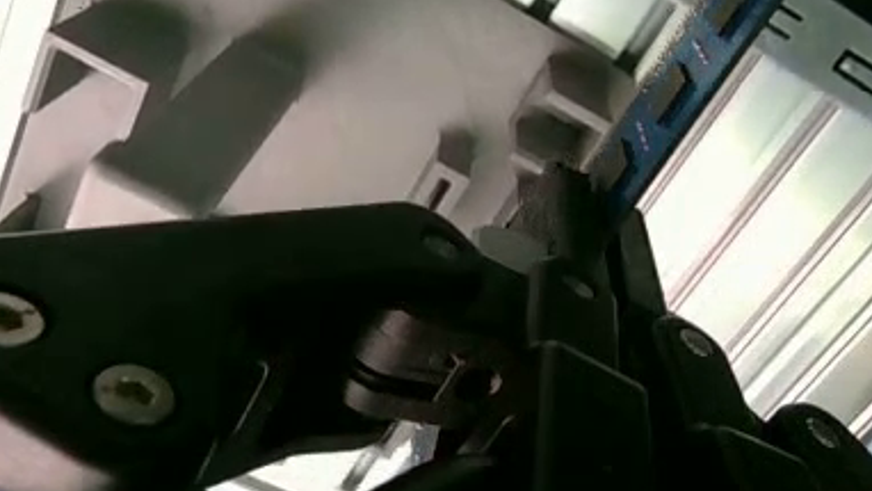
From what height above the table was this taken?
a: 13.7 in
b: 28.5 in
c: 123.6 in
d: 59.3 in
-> a
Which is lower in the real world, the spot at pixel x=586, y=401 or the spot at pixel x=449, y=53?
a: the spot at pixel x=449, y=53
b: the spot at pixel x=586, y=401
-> a
